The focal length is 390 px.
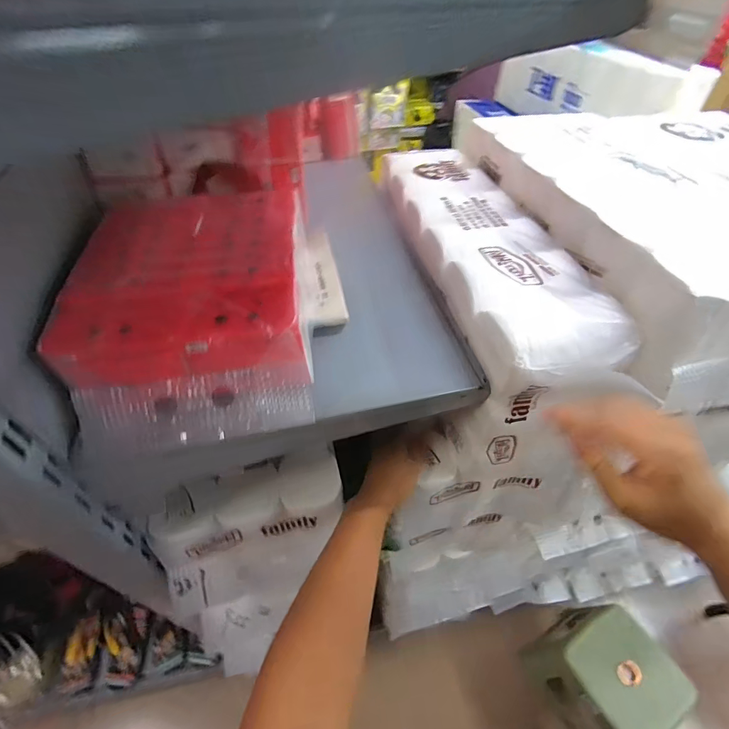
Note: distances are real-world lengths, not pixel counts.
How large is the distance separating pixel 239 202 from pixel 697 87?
79.4cm

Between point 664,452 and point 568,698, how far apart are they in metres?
1.23

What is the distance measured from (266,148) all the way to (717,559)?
1.886 ft

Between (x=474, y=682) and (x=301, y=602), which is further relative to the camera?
(x=474, y=682)

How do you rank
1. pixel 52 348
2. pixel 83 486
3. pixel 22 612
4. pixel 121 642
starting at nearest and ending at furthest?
1. pixel 52 348
2. pixel 83 486
3. pixel 22 612
4. pixel 121 642

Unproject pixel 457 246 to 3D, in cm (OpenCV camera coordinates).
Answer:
(11.0, -13.9, 46.3)

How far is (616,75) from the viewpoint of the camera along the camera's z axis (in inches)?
29.48

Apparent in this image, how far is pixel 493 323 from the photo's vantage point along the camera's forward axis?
14.95 inches

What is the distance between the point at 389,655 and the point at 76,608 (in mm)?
874

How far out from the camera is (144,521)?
47.2 cm

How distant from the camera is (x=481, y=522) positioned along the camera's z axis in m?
0.66

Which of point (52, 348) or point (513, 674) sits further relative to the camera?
point (513, 674)

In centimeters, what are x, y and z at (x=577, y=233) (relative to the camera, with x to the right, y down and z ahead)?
(24.1, -14.8, 44.7)

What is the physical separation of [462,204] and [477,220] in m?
0.04

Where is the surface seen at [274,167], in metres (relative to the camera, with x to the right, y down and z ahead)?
(-0.115, -0.251, 0.503)

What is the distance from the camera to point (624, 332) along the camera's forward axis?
372 millimetres

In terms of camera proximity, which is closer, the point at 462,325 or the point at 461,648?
the point at 462,325

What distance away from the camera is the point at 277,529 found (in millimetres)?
497

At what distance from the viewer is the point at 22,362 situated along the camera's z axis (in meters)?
0.30

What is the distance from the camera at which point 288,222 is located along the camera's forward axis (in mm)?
407

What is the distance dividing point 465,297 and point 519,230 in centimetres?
14.4

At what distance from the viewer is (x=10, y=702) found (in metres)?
0.99

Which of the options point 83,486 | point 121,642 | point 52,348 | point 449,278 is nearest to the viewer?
point 52,348
